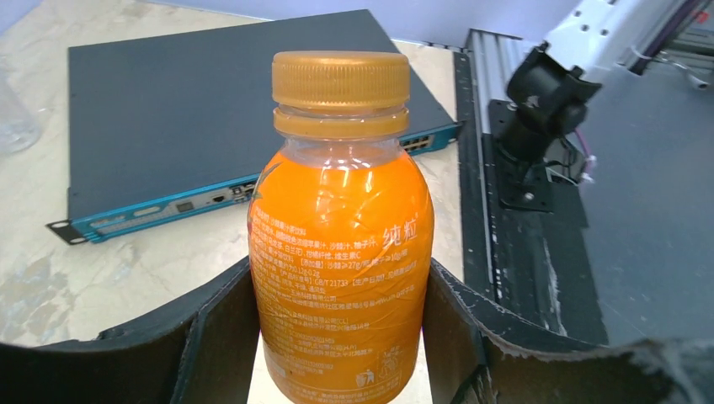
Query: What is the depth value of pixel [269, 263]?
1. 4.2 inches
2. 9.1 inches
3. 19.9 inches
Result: 1
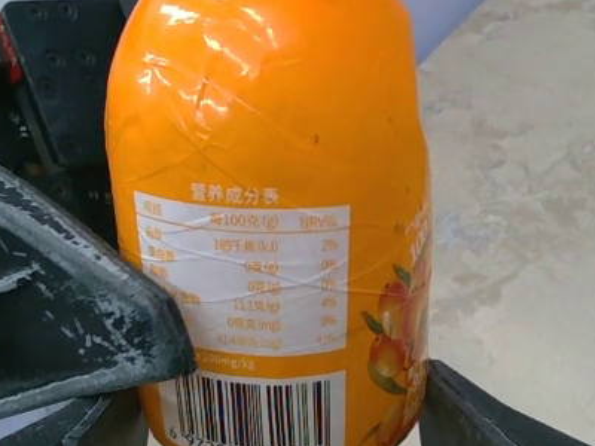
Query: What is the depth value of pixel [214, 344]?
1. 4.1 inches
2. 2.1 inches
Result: 1
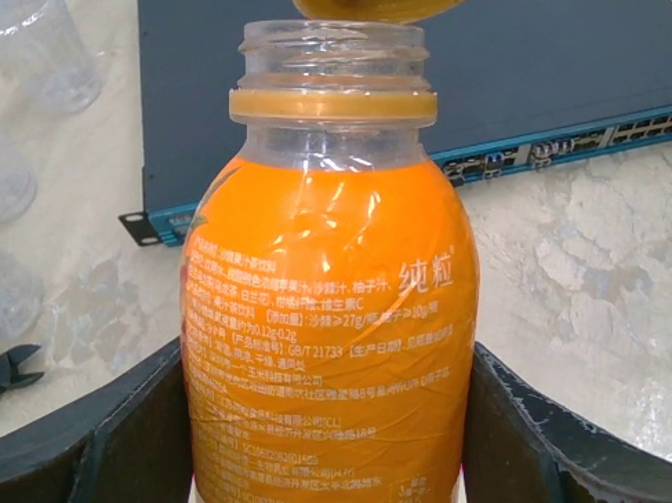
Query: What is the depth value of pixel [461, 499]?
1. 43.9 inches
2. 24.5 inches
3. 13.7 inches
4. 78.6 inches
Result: 3
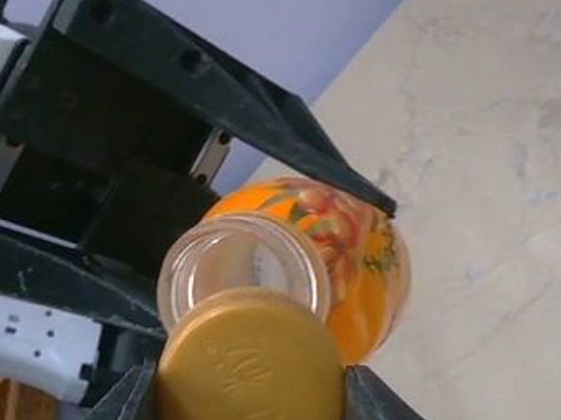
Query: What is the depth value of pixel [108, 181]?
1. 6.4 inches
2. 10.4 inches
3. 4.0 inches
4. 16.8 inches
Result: 2
